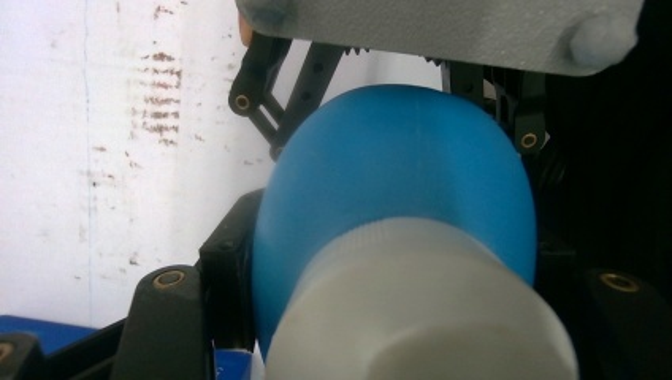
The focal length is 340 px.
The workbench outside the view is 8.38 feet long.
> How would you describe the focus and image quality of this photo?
The image is somewhat soft and grainy, with the closest whitish part looking blurry.
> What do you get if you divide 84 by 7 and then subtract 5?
It comes to 7
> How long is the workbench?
The workbench is 8.38 feet long.
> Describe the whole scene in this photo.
A black jointed gripper is closed around a rounded blue object with a whitish cap-like end pointing toward the camera. A grey panel crosses the top of the view. Behind it is a white surface with brownish marks on the left, while the right side is very dark.
> which is nearer, pixel (19, 262) or the ribbed white cap at (420, 309)
ribbed white cap at (420, 309)
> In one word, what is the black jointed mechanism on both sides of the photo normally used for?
Gripping
